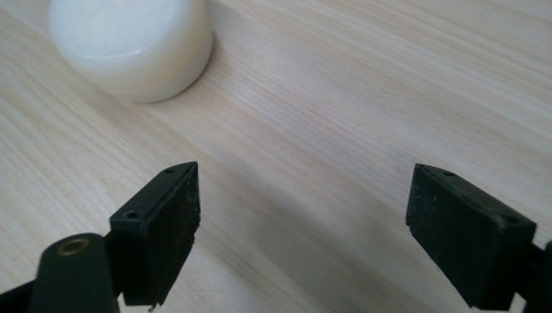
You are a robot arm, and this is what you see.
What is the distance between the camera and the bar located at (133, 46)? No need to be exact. 0.11 m
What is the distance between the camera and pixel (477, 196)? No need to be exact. 0.07 m
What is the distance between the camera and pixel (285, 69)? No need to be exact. 0.14 m
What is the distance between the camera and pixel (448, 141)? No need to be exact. 0.12 m
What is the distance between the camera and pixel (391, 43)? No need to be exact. 0.14 m
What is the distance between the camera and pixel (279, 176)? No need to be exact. 0.13 m
